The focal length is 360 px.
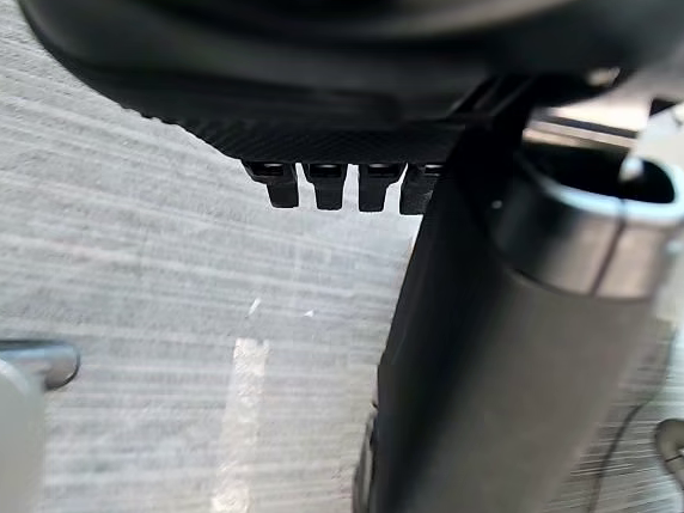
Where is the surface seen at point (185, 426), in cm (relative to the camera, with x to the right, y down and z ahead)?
(-24.5, 26.7, 55.6)

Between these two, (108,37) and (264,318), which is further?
(264,318)

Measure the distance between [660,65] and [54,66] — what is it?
73.5cm

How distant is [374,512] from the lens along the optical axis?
76 mm

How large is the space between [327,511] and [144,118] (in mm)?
751

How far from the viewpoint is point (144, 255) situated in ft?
1.85

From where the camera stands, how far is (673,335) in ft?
3.50

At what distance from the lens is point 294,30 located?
4.1 cm

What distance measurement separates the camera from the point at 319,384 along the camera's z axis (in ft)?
2.18

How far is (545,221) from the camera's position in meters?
0.04

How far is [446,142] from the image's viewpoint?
7.6cm

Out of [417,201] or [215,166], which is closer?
[417,201]

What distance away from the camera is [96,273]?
532mm

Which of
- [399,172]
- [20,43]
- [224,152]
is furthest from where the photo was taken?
[20,43]

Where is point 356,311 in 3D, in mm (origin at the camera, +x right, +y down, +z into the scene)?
(31, 112, 723)

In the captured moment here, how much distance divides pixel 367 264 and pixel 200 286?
33.1 cm

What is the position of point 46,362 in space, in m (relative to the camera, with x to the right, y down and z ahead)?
(-0.408, 0.147, 0.490)

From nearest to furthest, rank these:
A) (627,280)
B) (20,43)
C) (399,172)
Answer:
(627,280), (399,172), (20,43)

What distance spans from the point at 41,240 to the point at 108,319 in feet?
0.46

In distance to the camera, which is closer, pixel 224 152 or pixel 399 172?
pixel 224 152

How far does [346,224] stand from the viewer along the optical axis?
0.74 metres

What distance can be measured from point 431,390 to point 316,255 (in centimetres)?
64.3

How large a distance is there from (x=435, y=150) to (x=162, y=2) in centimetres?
5.8
